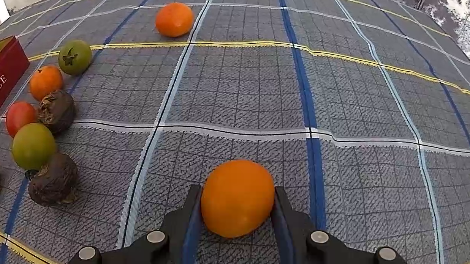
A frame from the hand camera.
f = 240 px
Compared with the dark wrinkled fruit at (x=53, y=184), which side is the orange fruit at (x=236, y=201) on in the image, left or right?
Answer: right
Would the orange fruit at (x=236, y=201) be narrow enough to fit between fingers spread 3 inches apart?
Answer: yep
